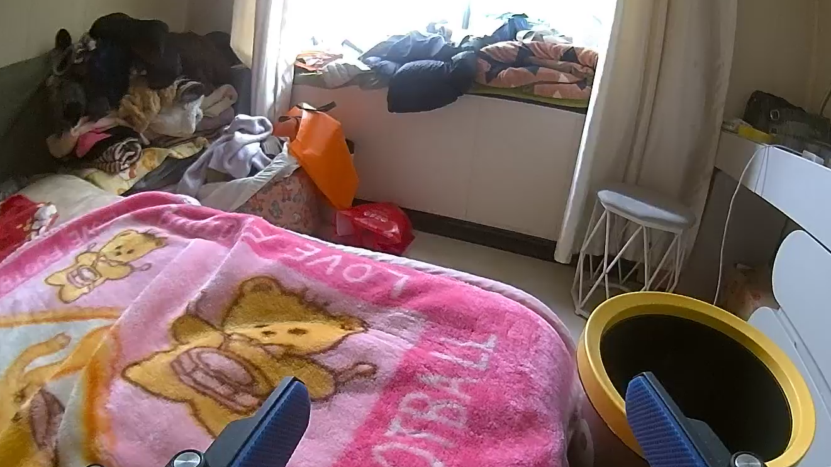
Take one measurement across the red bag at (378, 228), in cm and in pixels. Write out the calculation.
Real size ≈ 31.9 cm
Edges: (335, 228), (411, 228)
Apparent size = 411 - 335 = 76 px
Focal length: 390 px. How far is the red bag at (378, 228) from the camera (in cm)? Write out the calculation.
Distance = focal length * real size / apparent size = 390 * 31.9 / 76 = 163.7 cm
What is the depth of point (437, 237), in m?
1.734
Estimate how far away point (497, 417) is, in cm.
28.3
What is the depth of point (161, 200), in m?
0.562
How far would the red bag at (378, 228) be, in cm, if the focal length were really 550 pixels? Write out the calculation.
Distance = focal length * real size / apparent size = 550 * 31.9 / 76 = 230.9 cm
